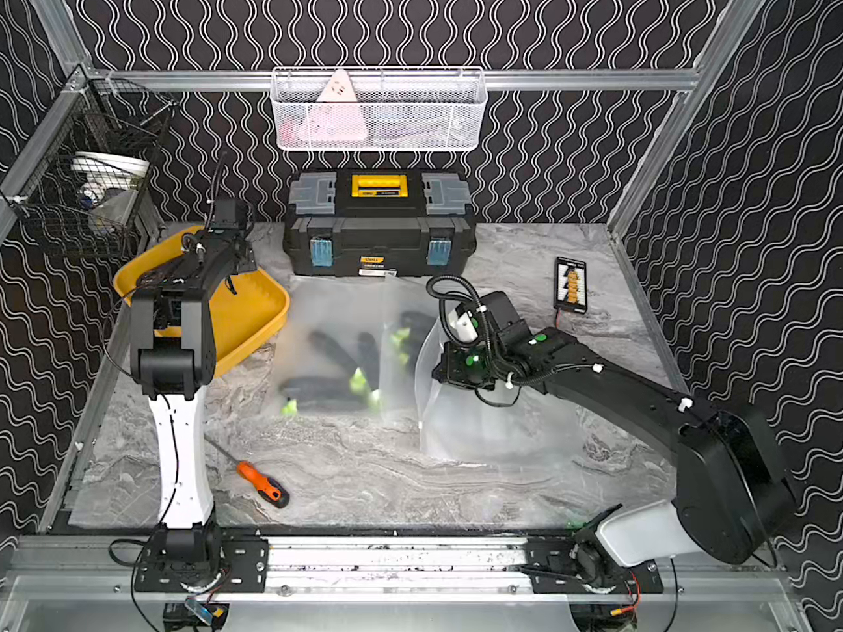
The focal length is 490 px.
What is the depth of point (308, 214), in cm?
98.7
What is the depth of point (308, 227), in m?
0.99
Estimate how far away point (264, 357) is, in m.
1.00
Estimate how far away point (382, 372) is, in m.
0.94
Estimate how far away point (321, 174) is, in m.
1.07
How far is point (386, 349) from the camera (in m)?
0.98
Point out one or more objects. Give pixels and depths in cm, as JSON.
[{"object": "clear zip-top bag", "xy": [326, 363], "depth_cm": 97.5}, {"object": "black yellow toolbox", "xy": [363, 225], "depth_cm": 99.9}, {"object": "aluminium base rail", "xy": [54, 568], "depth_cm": 76.8}, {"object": "white tape roll in basket", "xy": [99, 171], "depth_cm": 80.7}, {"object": "orange handled screwdriver", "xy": [267, 487], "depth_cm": 80.8}, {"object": "black phone with orange screen", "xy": [569, 274], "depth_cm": 111.1}]
